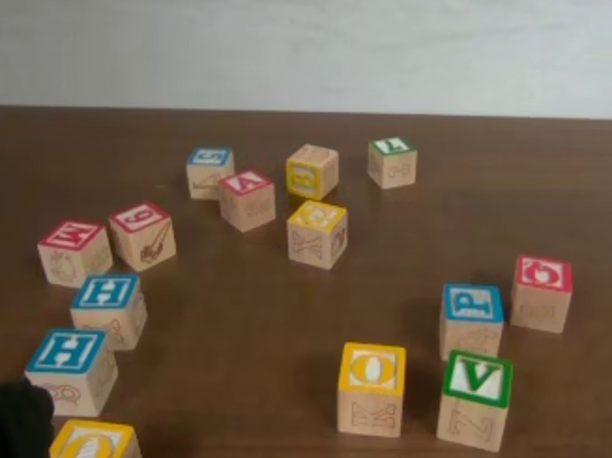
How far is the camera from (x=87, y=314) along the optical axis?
0.335 metres

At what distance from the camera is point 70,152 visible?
563mm

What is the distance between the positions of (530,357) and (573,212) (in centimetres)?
16.8

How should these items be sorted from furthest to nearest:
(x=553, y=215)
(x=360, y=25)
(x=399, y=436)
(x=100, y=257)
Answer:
(x=360, y=25)
(x=553, y=215)
(x=100, y=257)
(x=399, y=436)

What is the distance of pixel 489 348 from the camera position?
0.321m

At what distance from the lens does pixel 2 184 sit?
1.691 ft

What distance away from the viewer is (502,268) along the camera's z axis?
1.304 feet

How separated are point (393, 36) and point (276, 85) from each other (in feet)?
0.420

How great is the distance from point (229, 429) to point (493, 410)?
4.93 inches

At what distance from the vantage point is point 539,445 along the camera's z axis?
0.285 m

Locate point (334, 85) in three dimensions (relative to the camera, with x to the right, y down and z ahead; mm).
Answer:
(29, -145, 605)

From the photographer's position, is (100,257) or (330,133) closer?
(100,257)

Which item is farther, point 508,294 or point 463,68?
point 463,68

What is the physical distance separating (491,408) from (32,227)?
34.9 centimetres

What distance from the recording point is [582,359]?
1.077 feet

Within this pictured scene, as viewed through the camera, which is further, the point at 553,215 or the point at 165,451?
the point at 553,215

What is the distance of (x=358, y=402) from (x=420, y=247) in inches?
6.41

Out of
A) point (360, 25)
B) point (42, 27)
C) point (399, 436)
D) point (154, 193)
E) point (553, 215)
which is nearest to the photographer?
point (399, 436)

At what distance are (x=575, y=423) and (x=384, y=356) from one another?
0.100 m

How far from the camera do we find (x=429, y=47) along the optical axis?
0.573 meters

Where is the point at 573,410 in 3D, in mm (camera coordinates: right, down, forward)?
(134, 91, 300)

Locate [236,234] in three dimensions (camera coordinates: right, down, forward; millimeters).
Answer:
(-49, 4, 442)

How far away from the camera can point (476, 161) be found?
523mm
